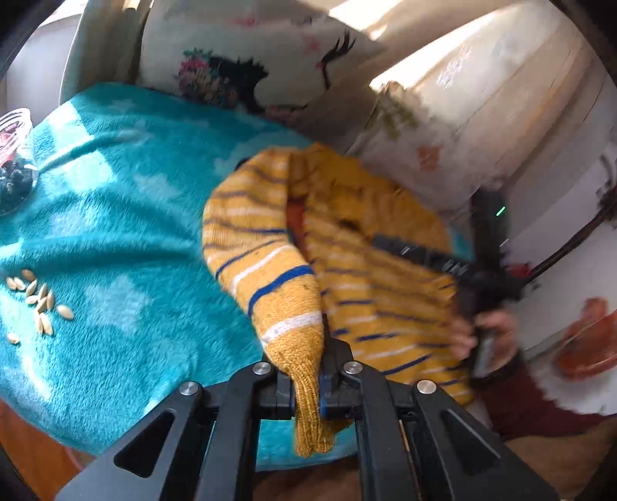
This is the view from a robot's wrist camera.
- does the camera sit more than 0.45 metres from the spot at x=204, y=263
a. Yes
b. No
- b.
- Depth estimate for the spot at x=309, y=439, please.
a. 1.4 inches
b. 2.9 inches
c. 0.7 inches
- b.
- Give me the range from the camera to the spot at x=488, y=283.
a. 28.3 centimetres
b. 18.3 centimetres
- b.
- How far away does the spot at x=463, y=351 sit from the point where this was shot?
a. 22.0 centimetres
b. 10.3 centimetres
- a.
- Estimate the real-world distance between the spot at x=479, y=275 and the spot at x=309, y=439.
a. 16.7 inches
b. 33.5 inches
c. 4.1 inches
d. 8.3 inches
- d.
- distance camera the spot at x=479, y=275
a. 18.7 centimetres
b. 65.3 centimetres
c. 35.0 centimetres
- a.
